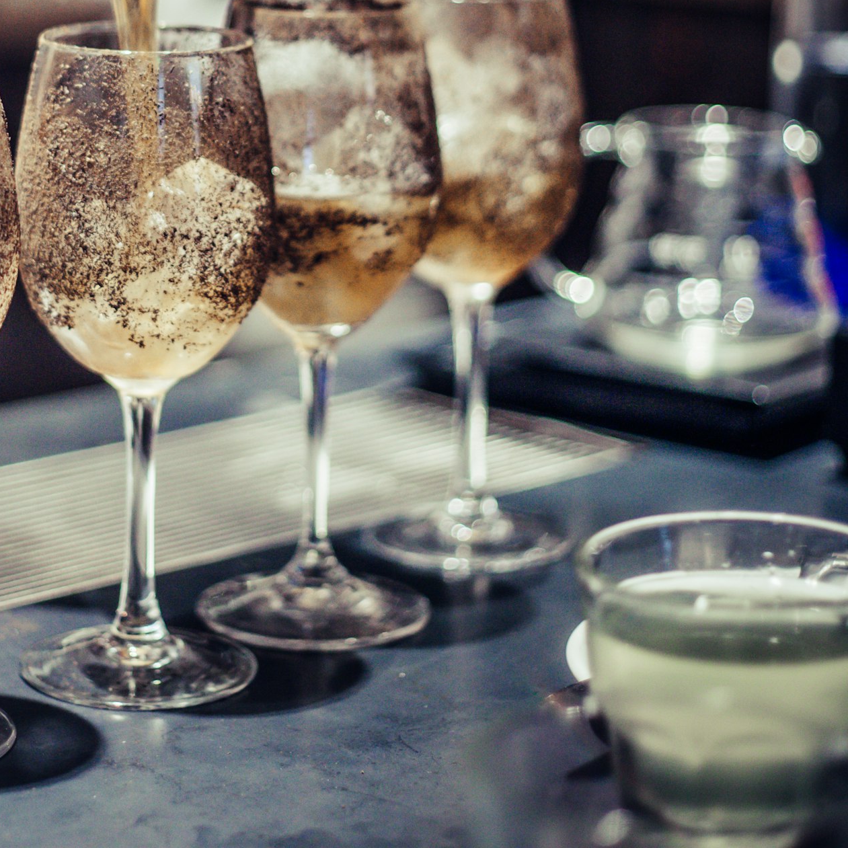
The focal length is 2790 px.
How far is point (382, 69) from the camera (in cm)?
85.4
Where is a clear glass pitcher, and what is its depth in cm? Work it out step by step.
Position in the image: (705, 243)
Opposite edges: (692, 108), (719, 372)
Span in pixels = √((719 - 692)² + (372 - 108)²) = 265 px
Physical span ≈ 10.4 cm
Distance from the camera = focal length × physical span / span in pixels = 2790 × 10.4 / 265 = 109.5 cm
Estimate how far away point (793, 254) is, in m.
1.089
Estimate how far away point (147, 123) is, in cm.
76.7
